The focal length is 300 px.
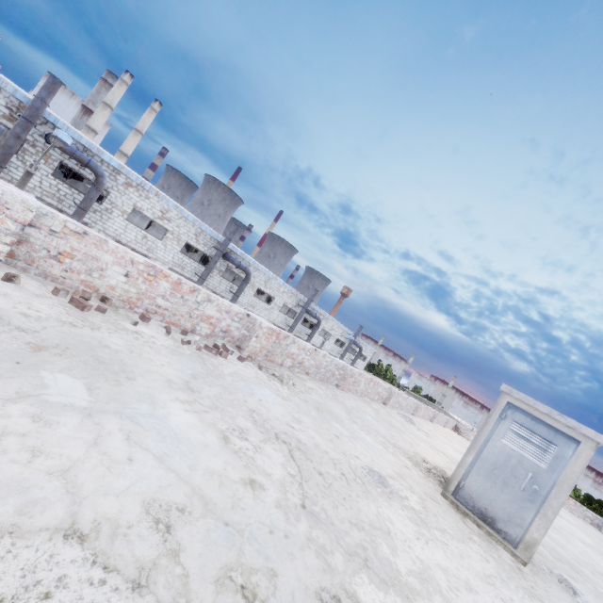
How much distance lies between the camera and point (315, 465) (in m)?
3.49

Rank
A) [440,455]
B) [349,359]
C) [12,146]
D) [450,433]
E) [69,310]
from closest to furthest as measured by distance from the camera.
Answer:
[69,310] < [440,455] < [12,146] < [450,433] < [349,359]

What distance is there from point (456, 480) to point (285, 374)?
3.66 m

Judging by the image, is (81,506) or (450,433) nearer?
(81,506)

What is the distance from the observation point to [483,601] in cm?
294

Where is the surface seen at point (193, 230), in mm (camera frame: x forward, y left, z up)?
(24625, 8811, 5810)

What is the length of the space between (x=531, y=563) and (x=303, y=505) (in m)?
5.07

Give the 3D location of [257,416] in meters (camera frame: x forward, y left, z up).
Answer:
(3.81, 0.55, -1.46)

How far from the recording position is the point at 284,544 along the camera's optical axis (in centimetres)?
207

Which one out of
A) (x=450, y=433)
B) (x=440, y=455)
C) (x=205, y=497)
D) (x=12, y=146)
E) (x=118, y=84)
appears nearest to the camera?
(x=205, y=497)

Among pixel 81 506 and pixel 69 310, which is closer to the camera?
pixel 81 506

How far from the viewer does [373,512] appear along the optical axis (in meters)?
3.30

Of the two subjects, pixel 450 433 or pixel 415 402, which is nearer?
pixel 415 402

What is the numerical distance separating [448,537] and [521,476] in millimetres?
2076

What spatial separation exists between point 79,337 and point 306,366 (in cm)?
596

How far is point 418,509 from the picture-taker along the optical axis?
4.18 meters

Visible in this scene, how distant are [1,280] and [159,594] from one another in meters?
3.41

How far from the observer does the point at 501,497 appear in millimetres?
5016

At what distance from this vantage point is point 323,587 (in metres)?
1.93

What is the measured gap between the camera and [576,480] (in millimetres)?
4613

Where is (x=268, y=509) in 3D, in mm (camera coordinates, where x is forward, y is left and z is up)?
(2309, 256, -1591)

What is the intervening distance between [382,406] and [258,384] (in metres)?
8.67

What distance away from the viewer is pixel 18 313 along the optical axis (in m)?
2.75
